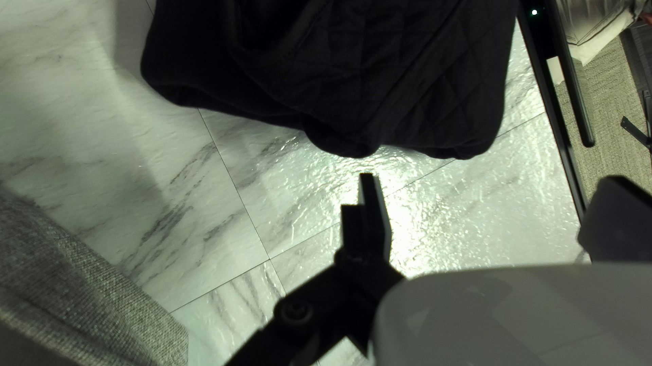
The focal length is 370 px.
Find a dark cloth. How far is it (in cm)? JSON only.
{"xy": [370, 73], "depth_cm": 19.3}
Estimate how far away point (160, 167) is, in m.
0.243
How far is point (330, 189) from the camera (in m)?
0.287
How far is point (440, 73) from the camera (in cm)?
22.0
